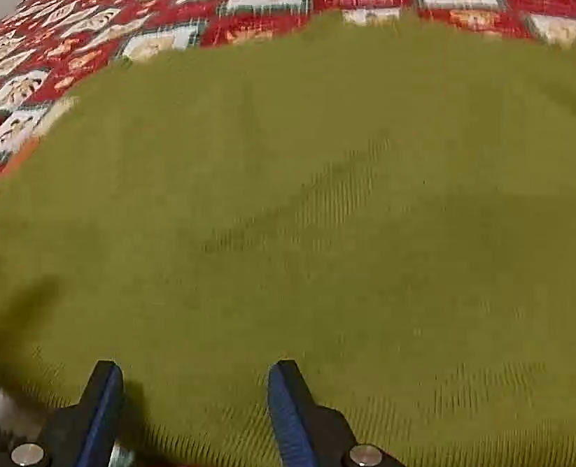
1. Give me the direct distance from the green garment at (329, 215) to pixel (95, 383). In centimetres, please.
Around 10cm
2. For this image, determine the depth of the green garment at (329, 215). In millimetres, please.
Around 156mm
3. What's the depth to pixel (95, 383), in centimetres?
Around 9cm
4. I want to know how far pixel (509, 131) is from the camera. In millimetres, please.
Around 179mm
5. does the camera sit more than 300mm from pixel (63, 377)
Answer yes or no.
No
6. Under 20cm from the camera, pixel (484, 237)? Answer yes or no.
Yes
